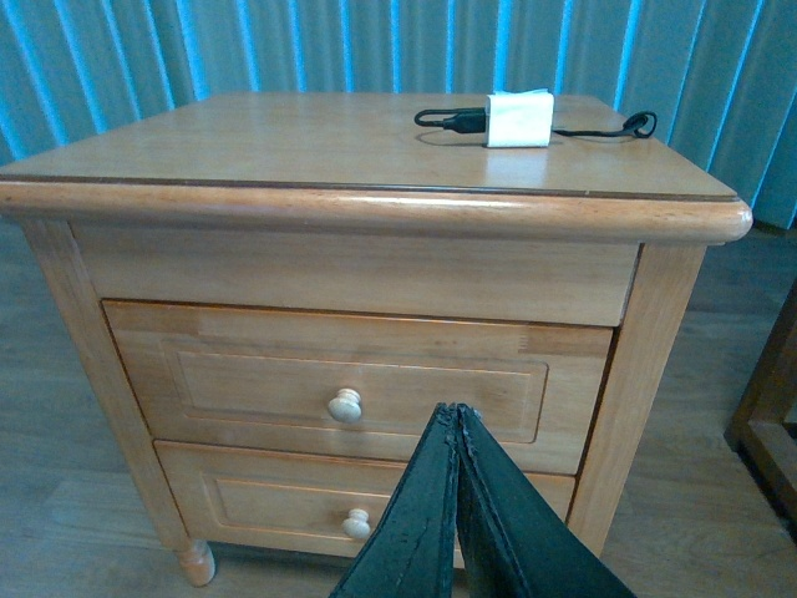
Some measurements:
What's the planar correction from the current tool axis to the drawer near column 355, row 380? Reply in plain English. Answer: To center the drawer near column 355, row 380 on the tool axis, the gripper moves 4.2 cm to the left and 16.8 cm down.
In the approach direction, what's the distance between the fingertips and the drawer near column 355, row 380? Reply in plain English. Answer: The axial distance from the jaws to the drawer near column 355, row 380 is 22.1 cm.
